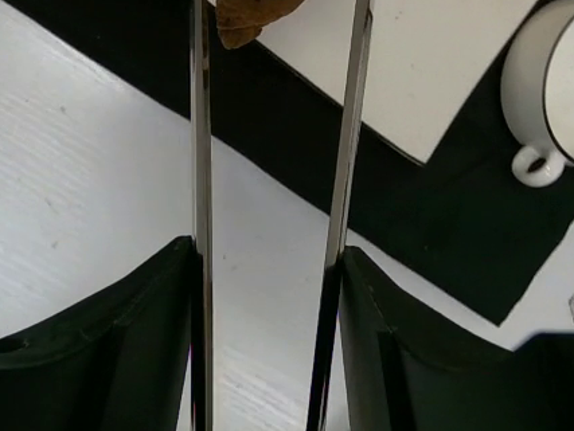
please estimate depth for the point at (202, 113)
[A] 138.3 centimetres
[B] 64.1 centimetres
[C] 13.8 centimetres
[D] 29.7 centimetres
[D]
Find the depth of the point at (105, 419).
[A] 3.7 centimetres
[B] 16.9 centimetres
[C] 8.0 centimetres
[C]
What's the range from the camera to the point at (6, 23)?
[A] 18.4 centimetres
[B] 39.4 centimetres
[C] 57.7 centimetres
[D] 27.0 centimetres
[D]
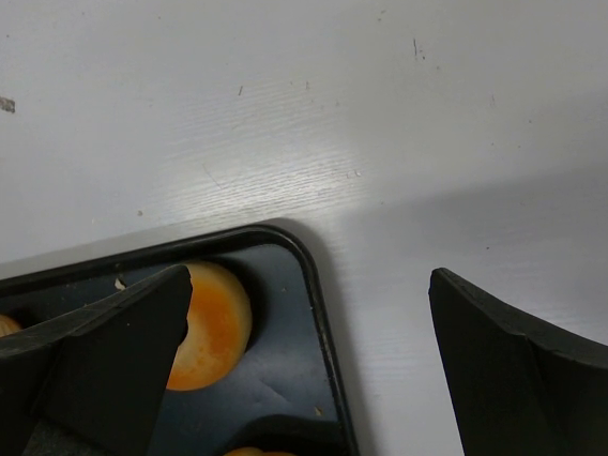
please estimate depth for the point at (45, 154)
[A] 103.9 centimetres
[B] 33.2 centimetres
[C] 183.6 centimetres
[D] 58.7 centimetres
[B]
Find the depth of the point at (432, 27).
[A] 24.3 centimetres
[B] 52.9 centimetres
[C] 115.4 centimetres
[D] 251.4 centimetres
[A]
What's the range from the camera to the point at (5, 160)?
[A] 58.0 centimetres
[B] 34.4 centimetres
[B]
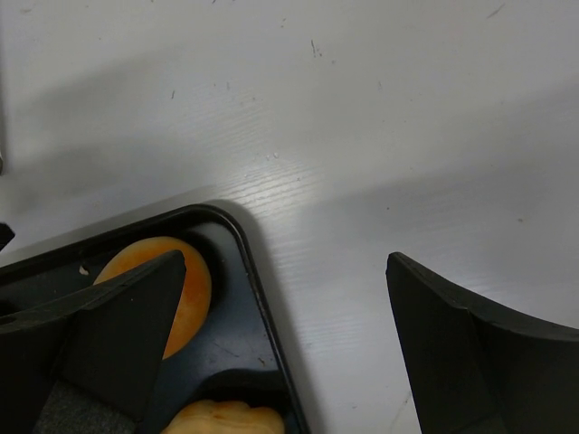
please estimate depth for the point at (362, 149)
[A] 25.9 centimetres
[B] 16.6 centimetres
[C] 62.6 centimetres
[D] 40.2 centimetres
[A]
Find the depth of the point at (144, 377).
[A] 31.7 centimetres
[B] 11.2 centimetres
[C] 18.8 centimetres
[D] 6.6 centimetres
[B]
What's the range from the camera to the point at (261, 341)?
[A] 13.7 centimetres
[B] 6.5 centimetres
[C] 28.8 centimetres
[C]
